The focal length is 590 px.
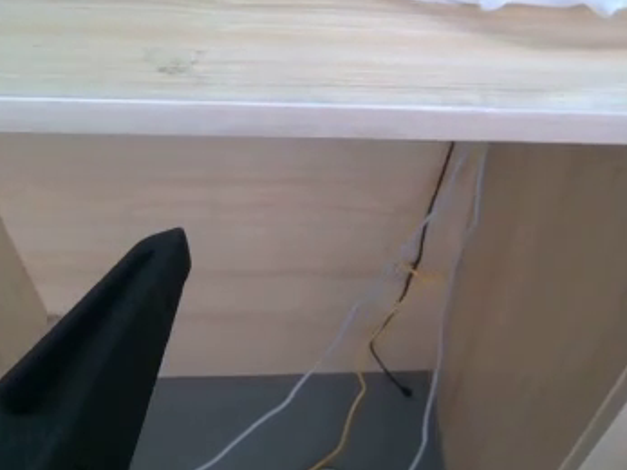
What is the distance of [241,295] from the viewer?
108.6 centimetres

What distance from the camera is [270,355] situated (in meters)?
1.21

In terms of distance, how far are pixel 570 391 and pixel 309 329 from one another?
64.2cm

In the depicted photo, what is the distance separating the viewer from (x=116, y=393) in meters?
0.09

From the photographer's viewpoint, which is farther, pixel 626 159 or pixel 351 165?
pixel 351 165

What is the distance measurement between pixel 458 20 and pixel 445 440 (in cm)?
91.4

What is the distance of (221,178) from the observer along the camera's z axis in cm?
90.4

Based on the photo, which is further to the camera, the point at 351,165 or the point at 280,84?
the point at 351,165

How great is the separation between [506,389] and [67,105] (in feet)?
2.13

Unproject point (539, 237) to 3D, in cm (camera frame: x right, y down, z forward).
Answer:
(25.4, 0.4, 64.7)

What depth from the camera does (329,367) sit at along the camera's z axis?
123.2 cm

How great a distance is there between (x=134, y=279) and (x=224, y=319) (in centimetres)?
104.0

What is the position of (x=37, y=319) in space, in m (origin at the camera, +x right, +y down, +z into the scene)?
(-0.478, 0.149, 1.070)

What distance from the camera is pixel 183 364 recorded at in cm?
123.2

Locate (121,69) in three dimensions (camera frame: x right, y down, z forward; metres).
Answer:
(-0.095, -0.081, 0.310)

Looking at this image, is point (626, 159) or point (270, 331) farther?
point (270, 331)

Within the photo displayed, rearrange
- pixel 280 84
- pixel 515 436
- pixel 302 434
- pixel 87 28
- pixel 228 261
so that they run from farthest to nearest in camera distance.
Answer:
pixel 302 434 → pixel 228 261 → pixel 515 436 → pixel 87 28 → pixel 280 84

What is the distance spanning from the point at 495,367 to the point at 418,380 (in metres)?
0.44

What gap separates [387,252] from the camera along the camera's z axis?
99.8 centimetres

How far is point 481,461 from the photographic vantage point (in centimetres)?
86.1

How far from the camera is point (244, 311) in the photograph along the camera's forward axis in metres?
1.11

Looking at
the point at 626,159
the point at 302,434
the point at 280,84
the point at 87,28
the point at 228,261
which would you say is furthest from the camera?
the point at 302,434

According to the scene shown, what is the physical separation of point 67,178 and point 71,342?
88.1 cm
